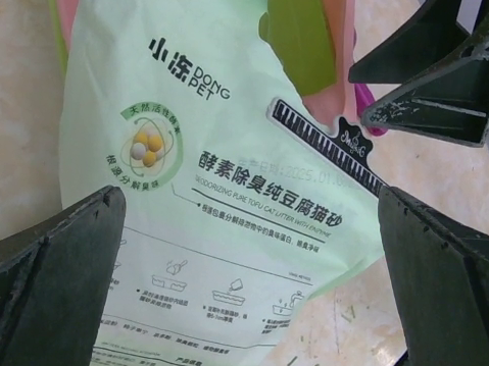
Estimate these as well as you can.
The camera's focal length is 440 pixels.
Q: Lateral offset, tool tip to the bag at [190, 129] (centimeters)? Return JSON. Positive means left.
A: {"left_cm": 3.6}
